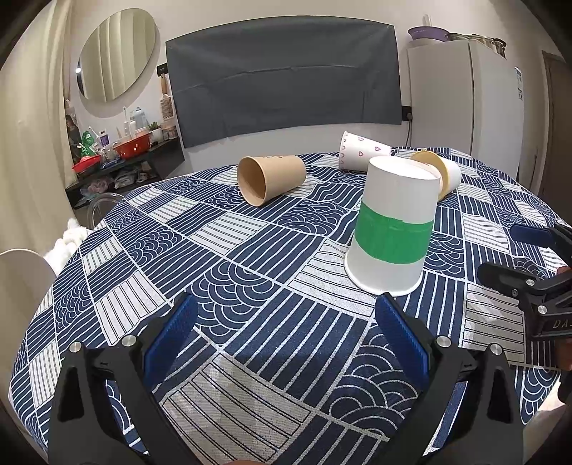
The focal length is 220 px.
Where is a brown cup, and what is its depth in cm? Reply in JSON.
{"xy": [271, 178], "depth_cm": 27.4}
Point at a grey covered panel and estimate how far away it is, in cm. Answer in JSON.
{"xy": [282, 72], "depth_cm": 81.3}
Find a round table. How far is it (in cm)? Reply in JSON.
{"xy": [228, 229], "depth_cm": 26.2}
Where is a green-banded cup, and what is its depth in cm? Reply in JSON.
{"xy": [391, 225], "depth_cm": 12.9}
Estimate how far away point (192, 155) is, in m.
1.00
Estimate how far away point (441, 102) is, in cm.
68.8
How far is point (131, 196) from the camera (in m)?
0.43
